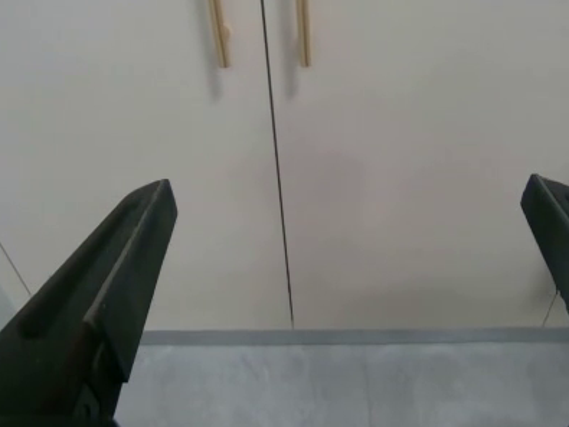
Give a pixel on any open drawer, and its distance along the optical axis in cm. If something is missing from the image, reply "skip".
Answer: skip
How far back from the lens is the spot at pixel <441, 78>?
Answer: 49.0 centimeters
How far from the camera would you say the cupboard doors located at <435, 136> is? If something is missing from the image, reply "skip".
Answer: 53.3 centimeters
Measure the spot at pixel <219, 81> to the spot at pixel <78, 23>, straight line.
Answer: 14.6 centimeters
